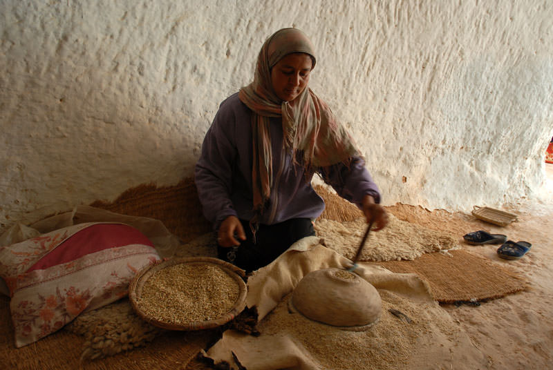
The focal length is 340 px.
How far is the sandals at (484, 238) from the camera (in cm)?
254.7
